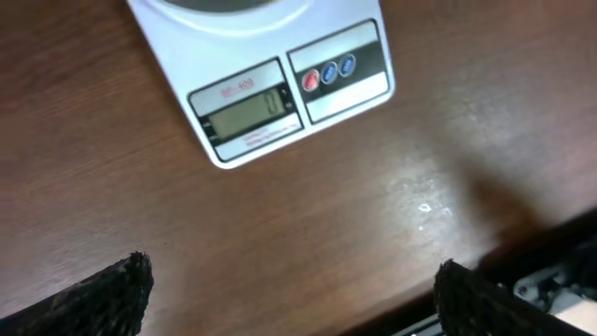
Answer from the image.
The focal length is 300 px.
Operator: Which is closer to where the photo was taken from, pixel (552, 242) or pixel (279, 248)?
Robot: Pixel (279, 248).
Operator: Looking at this photo, what's the depth of pixel (164, 283)?
Robot: 26.0 centimeters.
Operator: I need to know if pixel (169, 259) is closer than 40 centimeters to the camera.
Robot: Yes.
Operator: Pixel (104, 225) — depth?
Robot: 23.7 centimeters.
Operator: Determine whether pixel (62, 107) is located at a distance greater than 10 centimeters from the camera.
Robot: Yes.
